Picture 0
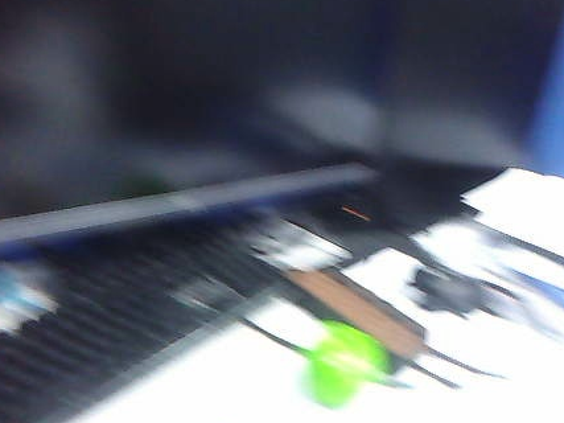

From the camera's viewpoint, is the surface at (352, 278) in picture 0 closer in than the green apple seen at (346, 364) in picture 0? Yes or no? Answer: no
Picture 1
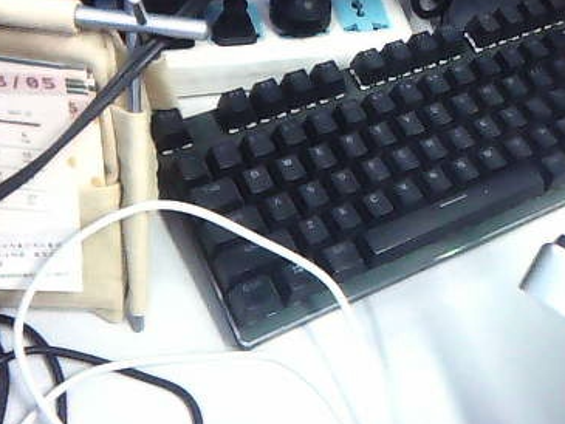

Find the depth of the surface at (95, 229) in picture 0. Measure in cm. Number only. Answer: 62.0
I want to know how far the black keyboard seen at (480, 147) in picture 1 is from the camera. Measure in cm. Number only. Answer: 39.5
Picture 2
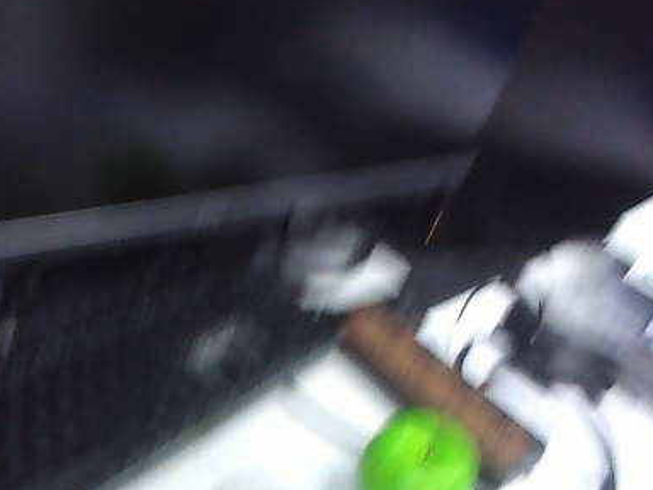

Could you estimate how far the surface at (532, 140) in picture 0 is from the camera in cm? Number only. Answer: 103.6
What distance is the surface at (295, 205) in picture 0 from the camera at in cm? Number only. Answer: 105.2
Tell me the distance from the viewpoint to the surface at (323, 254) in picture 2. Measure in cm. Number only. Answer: 83.5
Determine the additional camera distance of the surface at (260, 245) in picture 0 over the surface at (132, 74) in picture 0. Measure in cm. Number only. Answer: 34.2
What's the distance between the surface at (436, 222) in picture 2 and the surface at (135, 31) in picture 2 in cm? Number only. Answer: 46.9
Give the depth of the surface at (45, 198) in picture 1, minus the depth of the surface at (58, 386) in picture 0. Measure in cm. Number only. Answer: -23.3
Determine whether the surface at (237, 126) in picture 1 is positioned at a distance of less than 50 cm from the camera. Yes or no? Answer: yes
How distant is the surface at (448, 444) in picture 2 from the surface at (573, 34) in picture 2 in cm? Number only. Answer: 41.0
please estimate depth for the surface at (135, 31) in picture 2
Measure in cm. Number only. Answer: 44.2
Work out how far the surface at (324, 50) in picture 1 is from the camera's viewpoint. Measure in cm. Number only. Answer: 43.4
